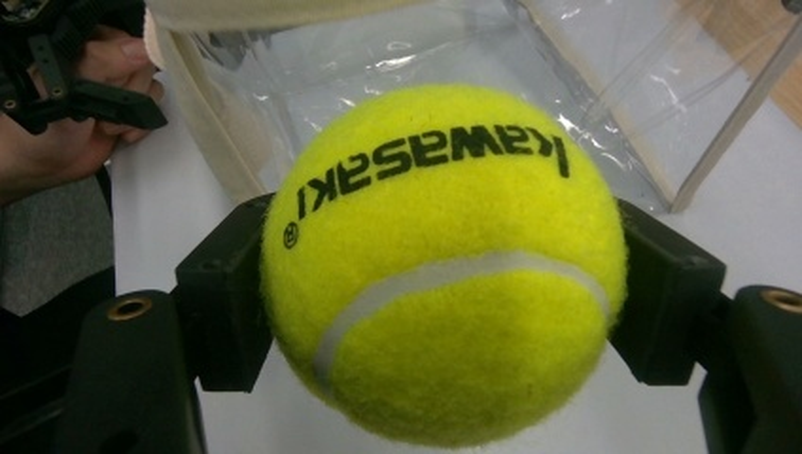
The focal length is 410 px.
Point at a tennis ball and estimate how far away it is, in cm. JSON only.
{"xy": [443, 256], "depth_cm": 5.7}
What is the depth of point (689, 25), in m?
0.34
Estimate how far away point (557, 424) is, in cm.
23.0
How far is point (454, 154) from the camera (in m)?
0.06
